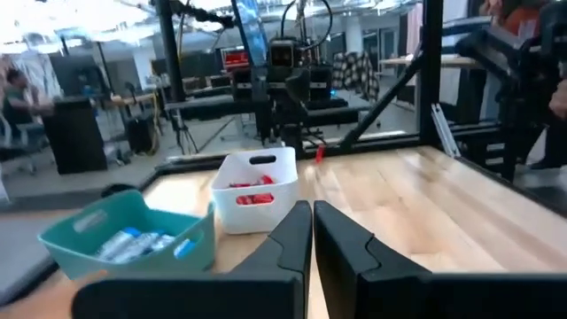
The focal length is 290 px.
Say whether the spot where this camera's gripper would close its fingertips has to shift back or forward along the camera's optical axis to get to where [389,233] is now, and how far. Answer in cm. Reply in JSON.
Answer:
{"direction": "forward", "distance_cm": 29.9}

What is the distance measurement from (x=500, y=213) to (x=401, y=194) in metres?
0.145

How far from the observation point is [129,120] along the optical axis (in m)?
4.221

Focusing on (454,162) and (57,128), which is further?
(57,128)

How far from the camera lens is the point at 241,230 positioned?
44.5cm

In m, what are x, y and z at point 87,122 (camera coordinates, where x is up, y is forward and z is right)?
(0.499, 3.601, -2.517)

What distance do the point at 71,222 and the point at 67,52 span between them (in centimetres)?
439.3

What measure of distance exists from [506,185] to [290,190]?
385mm

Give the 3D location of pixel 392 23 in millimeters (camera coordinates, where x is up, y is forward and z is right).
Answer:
(1816, 3732, 1389)

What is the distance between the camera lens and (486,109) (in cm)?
220.3

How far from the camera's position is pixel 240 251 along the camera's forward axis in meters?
0.410

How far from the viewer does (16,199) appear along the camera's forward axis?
3184 mm

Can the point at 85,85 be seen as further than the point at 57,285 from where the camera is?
Yes

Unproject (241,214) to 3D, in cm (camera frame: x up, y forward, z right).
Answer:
(-8.0, 43.4, -6.7)

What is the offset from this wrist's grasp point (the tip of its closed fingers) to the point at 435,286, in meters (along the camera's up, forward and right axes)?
(0.004, -0.075, 0.008)

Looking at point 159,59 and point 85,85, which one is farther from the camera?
point 159,59

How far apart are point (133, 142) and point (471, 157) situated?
4.507 m

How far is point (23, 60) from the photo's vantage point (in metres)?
3.426

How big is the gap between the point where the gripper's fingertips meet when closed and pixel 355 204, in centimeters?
41.2

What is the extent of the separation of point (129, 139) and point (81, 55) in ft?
4.090

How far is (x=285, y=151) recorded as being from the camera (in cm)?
59.2

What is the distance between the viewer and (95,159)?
3767 mm

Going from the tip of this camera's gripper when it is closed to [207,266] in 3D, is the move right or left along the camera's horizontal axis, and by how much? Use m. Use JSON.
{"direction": "left", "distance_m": 0.113}

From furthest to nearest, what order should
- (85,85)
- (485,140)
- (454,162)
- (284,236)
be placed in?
(85,85) > (485,140) > (454,162) > (284,236)

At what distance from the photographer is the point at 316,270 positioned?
1.149 ft

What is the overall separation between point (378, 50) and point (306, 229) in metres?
4.203

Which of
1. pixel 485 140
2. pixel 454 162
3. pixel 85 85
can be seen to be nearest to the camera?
pixel 454 162
